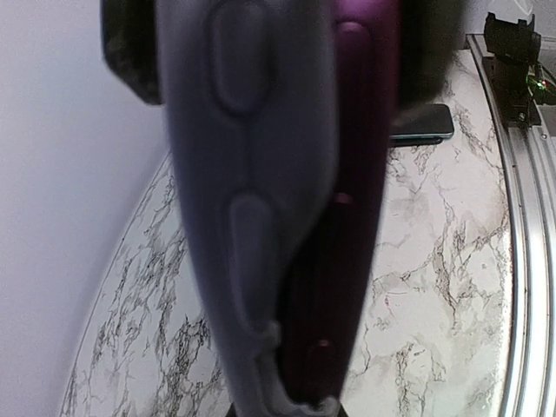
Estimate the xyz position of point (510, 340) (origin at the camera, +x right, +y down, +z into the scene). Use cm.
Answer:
(23.4, 13.0, 22.1)

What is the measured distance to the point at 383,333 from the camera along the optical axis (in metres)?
0.290

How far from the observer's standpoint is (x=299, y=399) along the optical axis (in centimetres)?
6.3

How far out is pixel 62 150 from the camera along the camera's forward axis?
48.5 centimetres

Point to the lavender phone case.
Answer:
(243, 174)

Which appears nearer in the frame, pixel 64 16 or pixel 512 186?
pixel 512 186

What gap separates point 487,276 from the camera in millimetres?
266

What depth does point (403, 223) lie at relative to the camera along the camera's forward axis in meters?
0.347

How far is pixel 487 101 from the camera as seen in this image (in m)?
0.384

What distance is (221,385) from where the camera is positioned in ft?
1.086

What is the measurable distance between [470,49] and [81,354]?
1039 millimetres

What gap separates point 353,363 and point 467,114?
0.400 meters

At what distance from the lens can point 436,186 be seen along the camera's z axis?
351 mm

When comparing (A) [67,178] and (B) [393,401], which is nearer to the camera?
(B) [393,401]

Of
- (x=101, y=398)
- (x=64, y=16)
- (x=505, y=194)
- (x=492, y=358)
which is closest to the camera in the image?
(x=492, y=358)

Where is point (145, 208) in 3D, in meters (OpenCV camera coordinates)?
(-0.313, -0.014, 0.617)

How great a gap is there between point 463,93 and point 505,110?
0.084 m

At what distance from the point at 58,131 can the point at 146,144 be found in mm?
235
